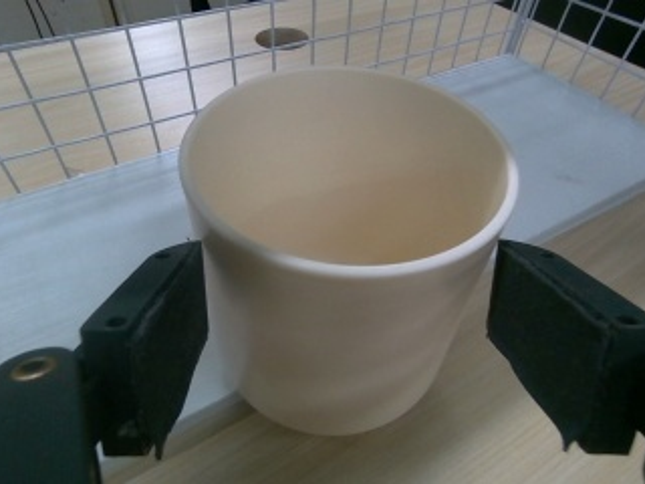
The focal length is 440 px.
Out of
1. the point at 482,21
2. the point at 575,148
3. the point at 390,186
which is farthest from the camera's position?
the point at 482,21

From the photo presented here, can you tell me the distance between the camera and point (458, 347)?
0.192 metres

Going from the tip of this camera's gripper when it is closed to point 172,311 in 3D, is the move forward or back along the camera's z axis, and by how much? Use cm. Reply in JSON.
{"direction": "back", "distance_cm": 3.4}

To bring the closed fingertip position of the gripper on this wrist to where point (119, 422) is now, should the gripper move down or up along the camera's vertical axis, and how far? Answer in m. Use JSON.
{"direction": "down", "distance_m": 0.022}

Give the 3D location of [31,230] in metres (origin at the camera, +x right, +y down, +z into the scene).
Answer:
(-0.140, -0.005, 0.203)

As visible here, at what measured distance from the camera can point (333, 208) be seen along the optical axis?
7.20 inches

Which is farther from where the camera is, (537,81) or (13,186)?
(537,81)

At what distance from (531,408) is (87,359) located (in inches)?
6.66

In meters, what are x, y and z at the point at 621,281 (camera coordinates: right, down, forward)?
(0.149, 0.020, 0.223)

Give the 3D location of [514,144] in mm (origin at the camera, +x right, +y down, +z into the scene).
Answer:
(117, -60, 271)

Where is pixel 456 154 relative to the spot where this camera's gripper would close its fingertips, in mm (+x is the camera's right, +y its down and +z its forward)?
(36, -34, 27)

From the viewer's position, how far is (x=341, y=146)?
168 millimetres

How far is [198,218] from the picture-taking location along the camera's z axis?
0.092 metres

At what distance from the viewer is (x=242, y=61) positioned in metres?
0.361

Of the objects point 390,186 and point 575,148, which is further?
point 575,148

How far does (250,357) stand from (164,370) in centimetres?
4.2

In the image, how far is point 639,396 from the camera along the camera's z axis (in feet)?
0.225

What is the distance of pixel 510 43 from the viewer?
0.354 meters

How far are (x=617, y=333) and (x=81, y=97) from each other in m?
0.350

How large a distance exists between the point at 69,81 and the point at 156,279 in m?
0.325

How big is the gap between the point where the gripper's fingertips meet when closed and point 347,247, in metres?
0.080

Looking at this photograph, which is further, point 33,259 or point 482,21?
point 482,21

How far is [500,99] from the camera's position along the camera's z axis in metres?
0.307

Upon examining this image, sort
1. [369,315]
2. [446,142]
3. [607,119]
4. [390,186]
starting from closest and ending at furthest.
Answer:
1. [369,315]
2. [446,142]
3. [390,186]
4. [607,119]

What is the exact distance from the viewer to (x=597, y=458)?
0.540ft

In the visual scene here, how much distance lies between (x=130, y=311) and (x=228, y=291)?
0.097ft

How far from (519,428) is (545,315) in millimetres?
110
